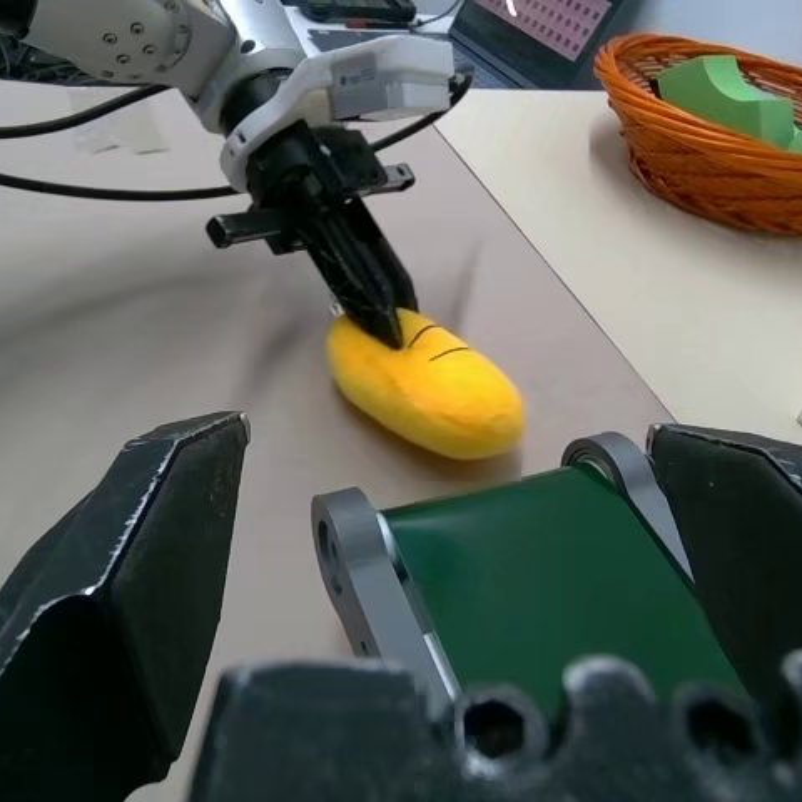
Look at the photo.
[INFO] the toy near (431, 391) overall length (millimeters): 100
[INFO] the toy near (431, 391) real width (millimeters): 51
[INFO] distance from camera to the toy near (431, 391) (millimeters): 273
